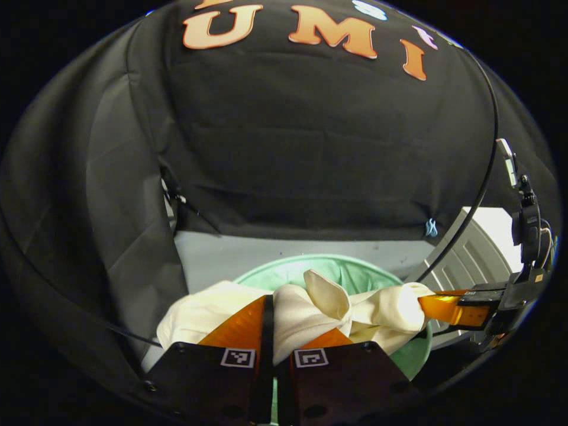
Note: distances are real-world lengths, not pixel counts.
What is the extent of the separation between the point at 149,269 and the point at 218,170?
1.925 feet

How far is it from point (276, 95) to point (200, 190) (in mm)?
626

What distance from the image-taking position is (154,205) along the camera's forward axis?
0.659m

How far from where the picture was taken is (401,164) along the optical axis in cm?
73.7

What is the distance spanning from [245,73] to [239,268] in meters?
0.995

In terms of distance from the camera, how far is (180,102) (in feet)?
1.747

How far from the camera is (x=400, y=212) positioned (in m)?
0.937

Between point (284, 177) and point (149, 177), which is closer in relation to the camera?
point (149, 177)

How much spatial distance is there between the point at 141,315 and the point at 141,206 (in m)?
0.517

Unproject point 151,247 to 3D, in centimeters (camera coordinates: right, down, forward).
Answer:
(-55.0, 16.3, 63.9)

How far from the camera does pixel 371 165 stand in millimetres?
775

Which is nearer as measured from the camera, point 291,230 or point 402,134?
point 402,134

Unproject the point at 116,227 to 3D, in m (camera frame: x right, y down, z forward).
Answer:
(-0.585, 0.055, 0.467)

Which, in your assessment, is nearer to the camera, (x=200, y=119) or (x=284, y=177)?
(x=200, y=119)

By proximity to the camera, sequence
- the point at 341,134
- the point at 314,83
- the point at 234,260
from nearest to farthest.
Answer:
1. the point at 314,83
2. the point at 341,134
3. the point at 234,260

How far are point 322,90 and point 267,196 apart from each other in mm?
607

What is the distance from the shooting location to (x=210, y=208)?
977 mm

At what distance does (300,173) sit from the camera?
821mm

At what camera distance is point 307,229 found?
1.098m

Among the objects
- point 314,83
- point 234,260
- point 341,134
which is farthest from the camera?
point 234,260

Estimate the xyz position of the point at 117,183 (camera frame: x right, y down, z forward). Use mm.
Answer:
(-583, -121, 466)

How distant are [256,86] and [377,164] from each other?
2.065 feet

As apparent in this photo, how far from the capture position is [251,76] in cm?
48.6
